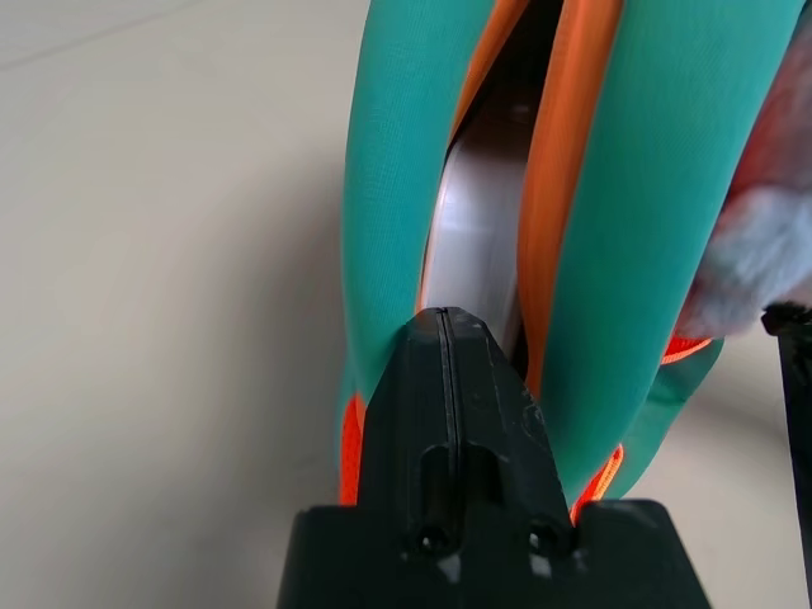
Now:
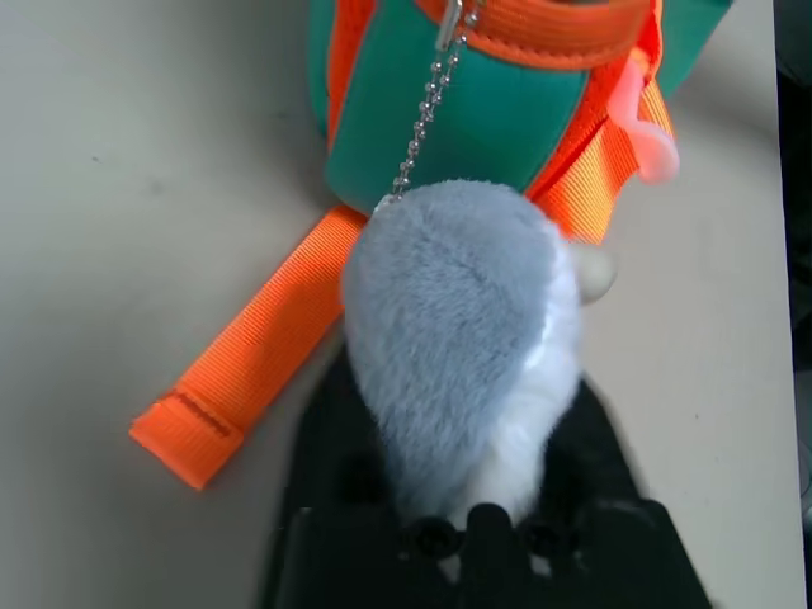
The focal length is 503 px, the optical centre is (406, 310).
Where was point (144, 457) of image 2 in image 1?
out of view
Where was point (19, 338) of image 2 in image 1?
out of view
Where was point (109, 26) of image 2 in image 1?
[144, 418]
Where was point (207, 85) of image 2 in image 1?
[214, 463]
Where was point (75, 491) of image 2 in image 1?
out of view
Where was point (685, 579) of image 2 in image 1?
on the gripper
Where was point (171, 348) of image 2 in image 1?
out of view
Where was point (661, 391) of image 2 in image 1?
out of view
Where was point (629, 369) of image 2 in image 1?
out of view
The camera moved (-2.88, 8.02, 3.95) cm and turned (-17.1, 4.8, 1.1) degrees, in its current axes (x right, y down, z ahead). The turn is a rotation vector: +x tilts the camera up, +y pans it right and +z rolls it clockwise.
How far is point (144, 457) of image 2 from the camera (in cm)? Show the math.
Match in image 1: out of view, so can't triangulate
Depth ≈ 12.6 cm
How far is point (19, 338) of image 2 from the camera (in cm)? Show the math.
Match in image 1: out of view, so can't triangulate
Depth ≈ 12.4 cm
